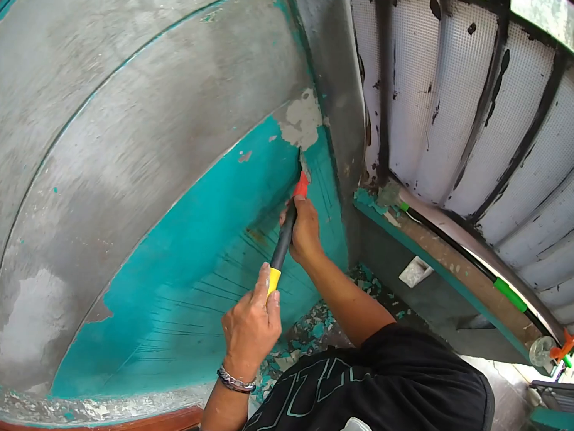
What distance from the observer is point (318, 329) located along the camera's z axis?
136.3 cm

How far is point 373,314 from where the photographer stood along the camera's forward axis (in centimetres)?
37.6

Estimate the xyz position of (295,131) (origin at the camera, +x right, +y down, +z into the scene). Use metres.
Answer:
(0.015, -0.156, 0.426)

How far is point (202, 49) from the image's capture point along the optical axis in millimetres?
221

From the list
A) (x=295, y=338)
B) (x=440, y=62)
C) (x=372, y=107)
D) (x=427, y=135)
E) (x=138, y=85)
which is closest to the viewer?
(x=138, y=85)

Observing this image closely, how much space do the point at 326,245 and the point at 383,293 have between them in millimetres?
765

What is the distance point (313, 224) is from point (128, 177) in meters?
0.304

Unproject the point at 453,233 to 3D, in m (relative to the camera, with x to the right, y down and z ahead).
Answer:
(0.439, 0.046, 0.515)

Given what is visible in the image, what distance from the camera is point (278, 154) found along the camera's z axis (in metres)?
0.439

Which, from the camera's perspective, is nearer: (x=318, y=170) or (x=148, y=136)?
(x=148, y=136)

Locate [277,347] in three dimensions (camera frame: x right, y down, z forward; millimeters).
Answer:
(-60, 854, 1366)

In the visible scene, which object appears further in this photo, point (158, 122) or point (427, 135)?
point (427, 135)

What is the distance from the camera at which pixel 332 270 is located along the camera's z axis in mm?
403

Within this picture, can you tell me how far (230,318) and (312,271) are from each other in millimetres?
165

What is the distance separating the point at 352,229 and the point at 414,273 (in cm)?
49.0

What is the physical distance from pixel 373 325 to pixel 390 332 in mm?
52

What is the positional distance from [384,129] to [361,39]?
21.8cm

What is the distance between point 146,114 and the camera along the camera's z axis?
0.224 meters

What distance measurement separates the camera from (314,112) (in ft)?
1.403

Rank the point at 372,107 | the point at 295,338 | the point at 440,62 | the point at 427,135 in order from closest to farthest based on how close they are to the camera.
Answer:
the point at 440,62 < the point at 427,135 < the point at 372,107 < the point at 295,338

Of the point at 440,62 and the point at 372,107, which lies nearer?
the point at 440,62

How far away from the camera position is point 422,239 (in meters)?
0.584

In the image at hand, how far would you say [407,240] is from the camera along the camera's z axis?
0.629m
